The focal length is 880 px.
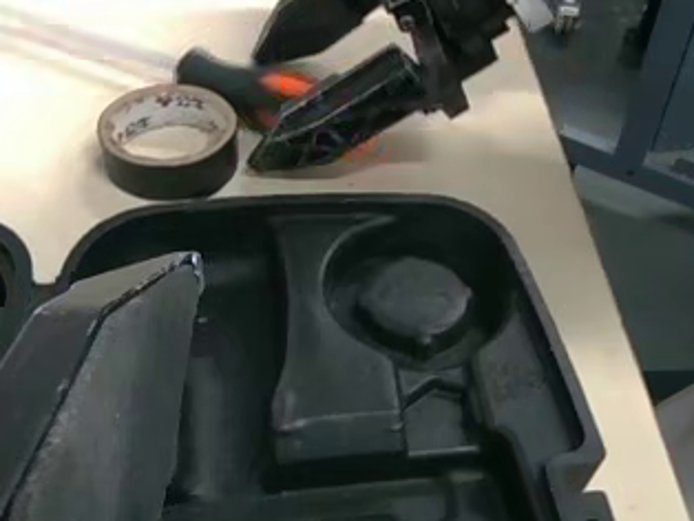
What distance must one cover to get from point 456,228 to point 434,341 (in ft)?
0.136

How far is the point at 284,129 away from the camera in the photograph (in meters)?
0.332

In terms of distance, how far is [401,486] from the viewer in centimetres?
24.1

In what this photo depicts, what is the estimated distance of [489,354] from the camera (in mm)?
252

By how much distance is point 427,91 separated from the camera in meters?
0.316

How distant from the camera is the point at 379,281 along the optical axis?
27.9cm

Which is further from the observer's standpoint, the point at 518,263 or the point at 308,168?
the point at 308,168

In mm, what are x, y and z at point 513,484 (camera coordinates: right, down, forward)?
(44, 59, 229)

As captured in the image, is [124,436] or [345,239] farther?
[345,239]

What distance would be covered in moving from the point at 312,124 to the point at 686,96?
36.68 inches

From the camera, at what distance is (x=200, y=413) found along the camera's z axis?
0.813 ft

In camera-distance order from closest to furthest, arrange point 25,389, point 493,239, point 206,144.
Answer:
1. point 25,389
2. point 493,239
3. point 206,144

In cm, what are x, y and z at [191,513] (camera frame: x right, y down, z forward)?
(-3.8, 6.3, 22.3)

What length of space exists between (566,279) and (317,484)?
0.116 meters

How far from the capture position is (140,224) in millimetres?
280

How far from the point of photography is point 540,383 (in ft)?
0.803

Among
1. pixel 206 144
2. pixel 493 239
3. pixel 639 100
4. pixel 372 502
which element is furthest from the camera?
pixel 639 100

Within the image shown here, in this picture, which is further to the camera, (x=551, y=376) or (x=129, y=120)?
(x=129, y=120)

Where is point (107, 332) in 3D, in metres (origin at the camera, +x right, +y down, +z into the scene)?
(-0.020, 0.006, 0.077)

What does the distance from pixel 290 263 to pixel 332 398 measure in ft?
0.168

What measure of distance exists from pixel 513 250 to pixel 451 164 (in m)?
0.074

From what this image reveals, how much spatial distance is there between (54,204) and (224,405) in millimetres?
108

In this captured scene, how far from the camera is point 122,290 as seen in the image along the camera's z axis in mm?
85
